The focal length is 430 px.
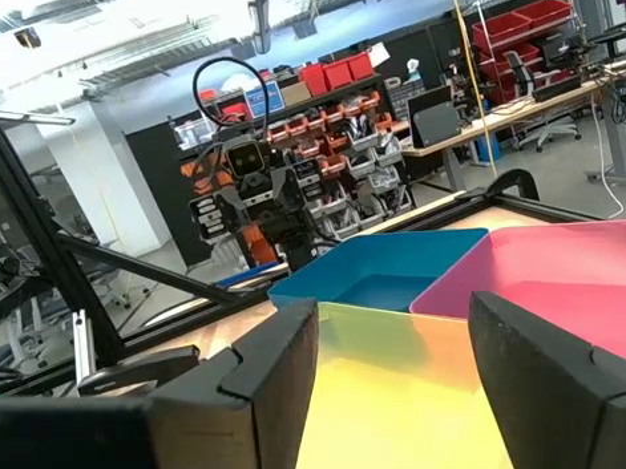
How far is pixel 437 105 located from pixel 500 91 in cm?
176.8

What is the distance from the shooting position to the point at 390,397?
390mm

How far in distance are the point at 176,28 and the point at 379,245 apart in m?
4.85

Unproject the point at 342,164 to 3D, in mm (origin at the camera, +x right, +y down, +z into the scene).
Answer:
(163, -380, 2332)

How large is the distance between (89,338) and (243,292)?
25.0 cm

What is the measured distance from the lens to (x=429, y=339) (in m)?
0.37

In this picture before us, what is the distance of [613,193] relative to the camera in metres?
2.77

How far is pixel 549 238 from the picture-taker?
0.44 metres

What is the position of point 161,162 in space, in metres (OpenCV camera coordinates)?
(-1.486, -0.709, 4.411)

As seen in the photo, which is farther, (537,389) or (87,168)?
(87,168)

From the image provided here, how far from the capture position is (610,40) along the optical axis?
9.792 feet

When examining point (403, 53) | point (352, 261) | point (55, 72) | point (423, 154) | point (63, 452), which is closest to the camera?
point (63, 452)

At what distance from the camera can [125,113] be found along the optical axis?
16.773 feet

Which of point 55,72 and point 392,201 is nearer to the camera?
point 392,201

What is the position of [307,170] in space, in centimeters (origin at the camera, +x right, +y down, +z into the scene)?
(-0.6, -8.9, 60.8)

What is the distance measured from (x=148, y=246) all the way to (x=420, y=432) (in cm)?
533.4

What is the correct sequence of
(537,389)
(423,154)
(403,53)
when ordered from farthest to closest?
(403,53), (423,154), (537,389)

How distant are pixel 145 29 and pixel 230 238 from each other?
117.56 inches

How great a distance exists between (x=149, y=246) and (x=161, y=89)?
181.9cm

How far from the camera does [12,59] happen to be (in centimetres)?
436.1

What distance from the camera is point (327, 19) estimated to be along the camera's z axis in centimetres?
479.2

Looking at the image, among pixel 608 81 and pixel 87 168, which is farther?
pixel 87 168

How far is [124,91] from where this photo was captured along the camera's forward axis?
16.645 ft
